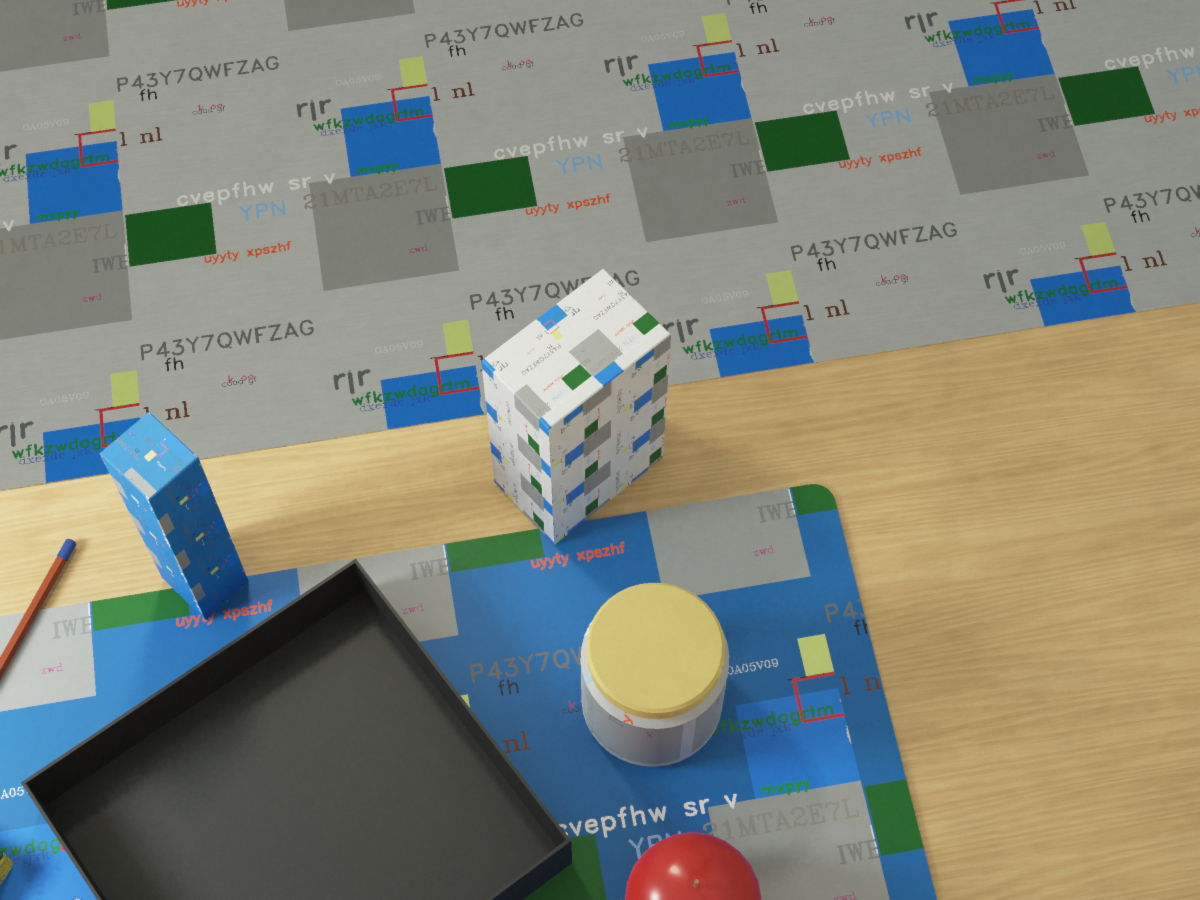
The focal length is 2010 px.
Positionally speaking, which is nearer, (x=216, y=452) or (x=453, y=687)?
(x=453, y=687)

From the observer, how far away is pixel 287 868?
1.217m

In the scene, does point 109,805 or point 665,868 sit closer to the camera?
point 665,868

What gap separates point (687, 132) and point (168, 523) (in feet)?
4.491

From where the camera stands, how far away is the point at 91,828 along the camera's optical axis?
122.8cm

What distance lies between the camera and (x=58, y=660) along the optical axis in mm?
1279

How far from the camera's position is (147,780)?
4.073 ft

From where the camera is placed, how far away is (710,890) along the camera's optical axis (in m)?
1.141

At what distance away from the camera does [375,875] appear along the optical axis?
3.987 ft

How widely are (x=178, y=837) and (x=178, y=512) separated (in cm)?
21.0

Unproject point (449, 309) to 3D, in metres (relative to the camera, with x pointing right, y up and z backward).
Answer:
(-0.172, 0.161, -2.306)

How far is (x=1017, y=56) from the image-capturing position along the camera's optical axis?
2.466 metres

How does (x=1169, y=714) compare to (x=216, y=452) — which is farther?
(x=216, y=452)

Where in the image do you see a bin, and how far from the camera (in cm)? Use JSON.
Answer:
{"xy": [303, 774], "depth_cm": 124.3}

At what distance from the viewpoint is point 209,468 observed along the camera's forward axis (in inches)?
52.84

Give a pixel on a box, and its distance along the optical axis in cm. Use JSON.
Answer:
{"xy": [577, 405], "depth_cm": 117.1}

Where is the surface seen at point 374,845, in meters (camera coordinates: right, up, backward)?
(-0.137, -0.240, -1.224)

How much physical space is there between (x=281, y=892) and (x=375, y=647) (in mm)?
164

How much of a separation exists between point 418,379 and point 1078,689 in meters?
1.138
